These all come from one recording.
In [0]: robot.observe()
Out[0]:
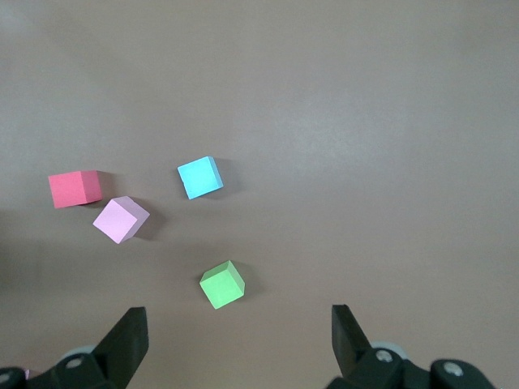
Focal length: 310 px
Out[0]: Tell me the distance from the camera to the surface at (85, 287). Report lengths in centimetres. 63.8 centimeters
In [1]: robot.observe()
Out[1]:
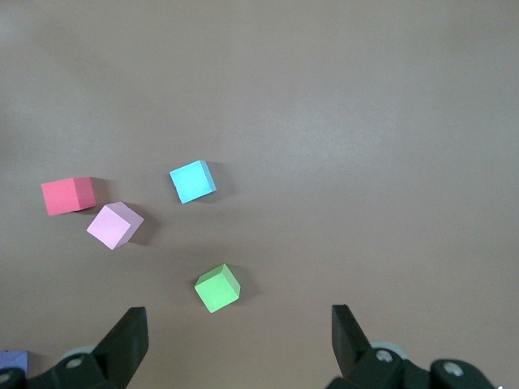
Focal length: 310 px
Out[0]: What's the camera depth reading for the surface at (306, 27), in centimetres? 58.8 centimeters
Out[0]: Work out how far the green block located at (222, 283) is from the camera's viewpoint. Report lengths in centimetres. 57.3 centimeters
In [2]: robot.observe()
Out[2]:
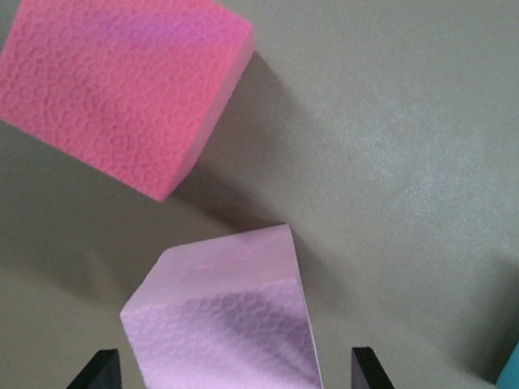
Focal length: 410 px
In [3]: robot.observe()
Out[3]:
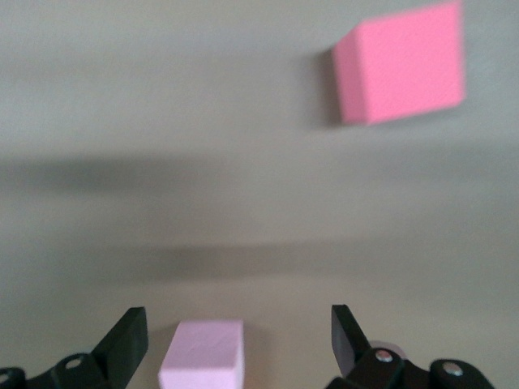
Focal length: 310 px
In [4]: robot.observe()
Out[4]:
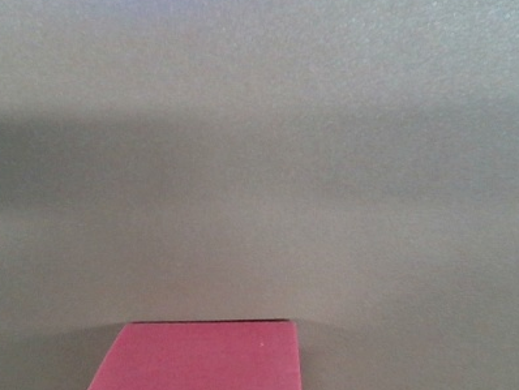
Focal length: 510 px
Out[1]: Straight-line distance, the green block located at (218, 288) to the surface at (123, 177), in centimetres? 28.4 centimeters
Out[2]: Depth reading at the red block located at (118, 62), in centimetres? 11.4 centimeters
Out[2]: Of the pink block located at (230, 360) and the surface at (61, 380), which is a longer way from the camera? the surface at (61, 380)
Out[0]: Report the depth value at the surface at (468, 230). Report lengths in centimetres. 62.2 centimeters
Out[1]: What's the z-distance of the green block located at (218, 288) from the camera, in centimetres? 57.3 centimeters
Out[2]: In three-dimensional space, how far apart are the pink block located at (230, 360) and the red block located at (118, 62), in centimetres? 9.5 centimeters
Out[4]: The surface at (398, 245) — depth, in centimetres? 17.0 centimeters
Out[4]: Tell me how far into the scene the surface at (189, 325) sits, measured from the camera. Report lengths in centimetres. 17.2 centimeters
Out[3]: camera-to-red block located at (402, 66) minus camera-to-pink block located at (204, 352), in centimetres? -5.9 centimeters
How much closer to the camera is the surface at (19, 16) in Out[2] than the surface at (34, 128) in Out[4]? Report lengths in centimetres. 4.5 centimeters
